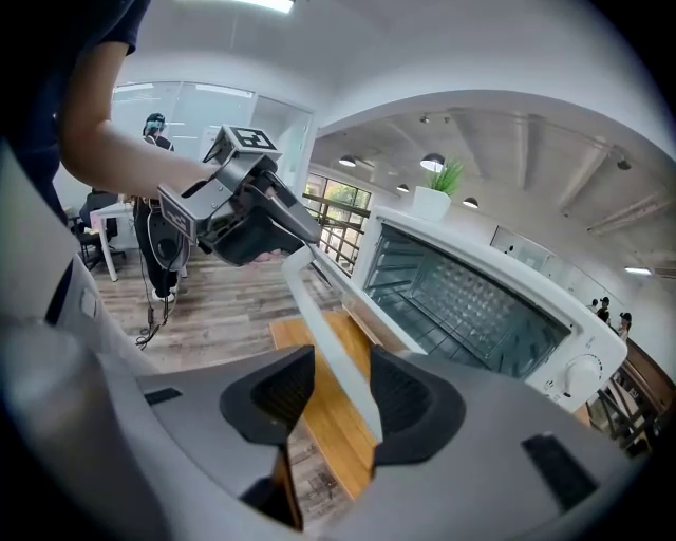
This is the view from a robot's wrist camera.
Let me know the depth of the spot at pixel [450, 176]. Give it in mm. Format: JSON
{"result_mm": 202}

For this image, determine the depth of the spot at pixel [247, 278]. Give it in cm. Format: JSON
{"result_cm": 171.1}

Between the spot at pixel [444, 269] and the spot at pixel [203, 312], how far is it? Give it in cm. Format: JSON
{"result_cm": 167.5}

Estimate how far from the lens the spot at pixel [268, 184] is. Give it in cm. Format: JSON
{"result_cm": 17.1}

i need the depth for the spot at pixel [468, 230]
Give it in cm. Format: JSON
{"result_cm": 502.3}

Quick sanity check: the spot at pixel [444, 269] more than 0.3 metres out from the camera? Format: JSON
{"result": true}

